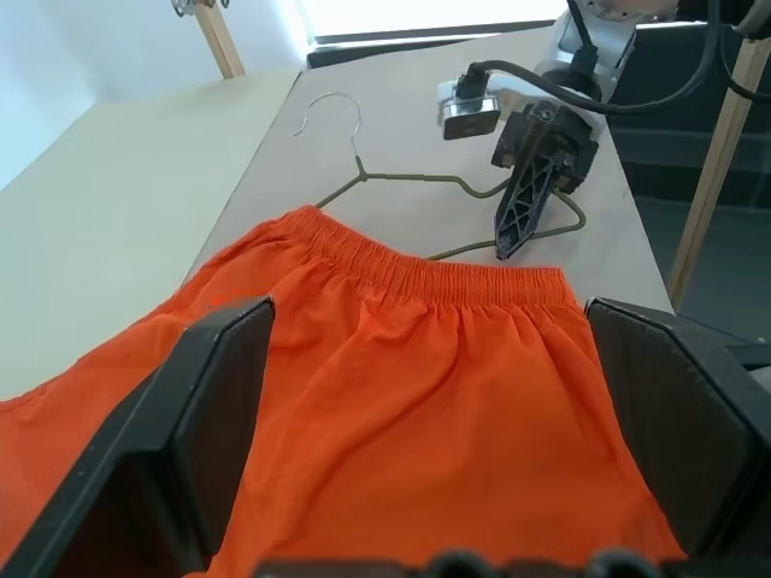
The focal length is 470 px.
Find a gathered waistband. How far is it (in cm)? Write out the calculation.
Pixel: (402, 276)
Opposite edges: (289, 234), (566, 305)
Apparent span = √((566 - 289)² + (305 - 234)²) = 286 px
Physical span ≈ 23.2 cm
Distance = focal length × physical span / apparent span = 470 × 23.2 / 286 = 38.1 cm
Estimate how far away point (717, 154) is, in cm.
71.3
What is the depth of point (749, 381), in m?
0.067
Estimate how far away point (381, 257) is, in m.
0.377
